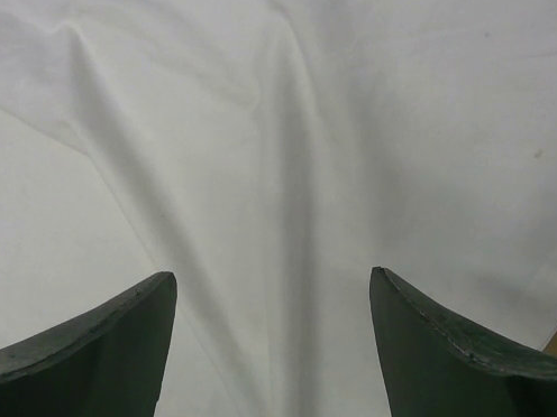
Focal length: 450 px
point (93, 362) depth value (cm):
8.7
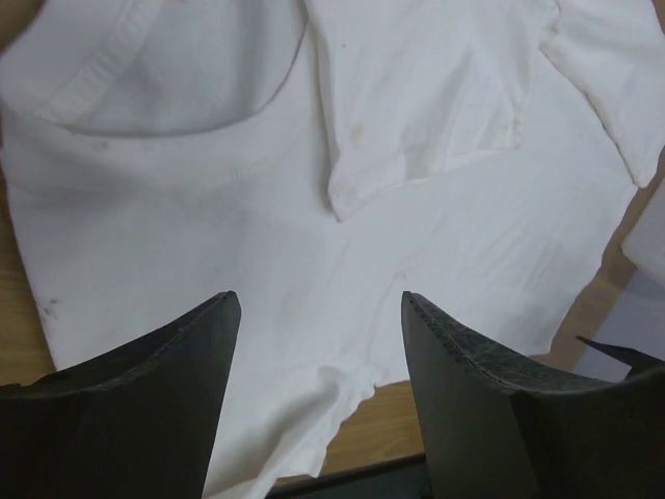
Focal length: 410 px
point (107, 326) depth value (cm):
19.2
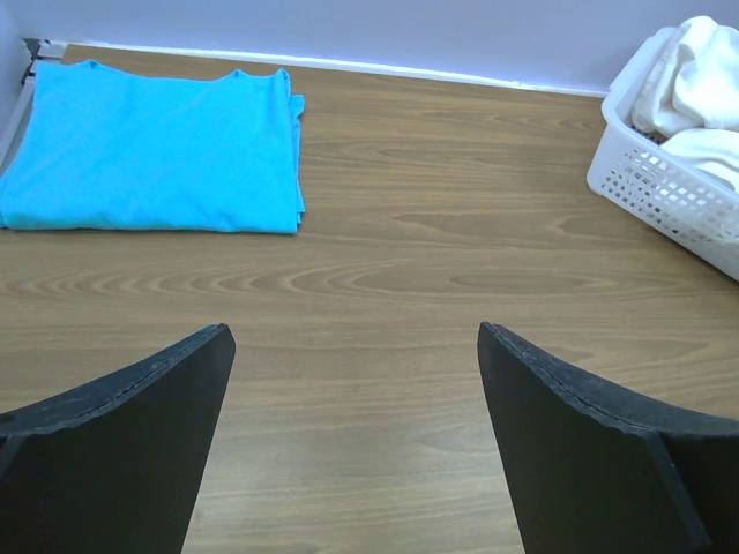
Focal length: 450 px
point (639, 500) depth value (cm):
6.3
